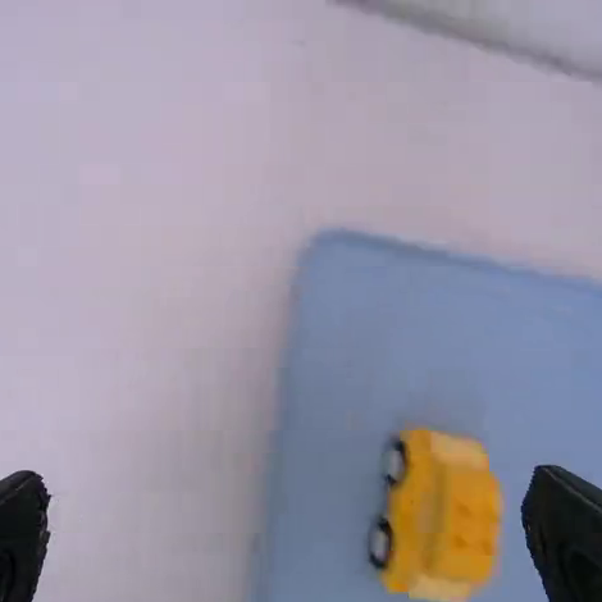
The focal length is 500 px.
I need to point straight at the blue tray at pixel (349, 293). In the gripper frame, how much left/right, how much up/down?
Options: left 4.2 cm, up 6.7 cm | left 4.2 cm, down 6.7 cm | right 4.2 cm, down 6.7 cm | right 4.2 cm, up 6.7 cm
right 4.2 cm, down 6.7 cm
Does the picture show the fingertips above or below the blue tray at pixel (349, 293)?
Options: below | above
below
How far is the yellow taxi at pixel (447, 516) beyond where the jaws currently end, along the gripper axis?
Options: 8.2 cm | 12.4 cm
12.4 cm
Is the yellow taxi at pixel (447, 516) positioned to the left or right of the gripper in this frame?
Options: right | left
right
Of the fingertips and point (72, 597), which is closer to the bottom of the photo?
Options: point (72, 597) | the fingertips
point (72, 597)
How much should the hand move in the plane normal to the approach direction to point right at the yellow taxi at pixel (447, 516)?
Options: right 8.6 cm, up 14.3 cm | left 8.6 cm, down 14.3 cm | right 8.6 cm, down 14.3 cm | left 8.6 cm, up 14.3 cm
right 8.6 cm, down 14.3 cm
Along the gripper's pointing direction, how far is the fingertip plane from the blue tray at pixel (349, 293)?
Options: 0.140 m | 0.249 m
0.249 m
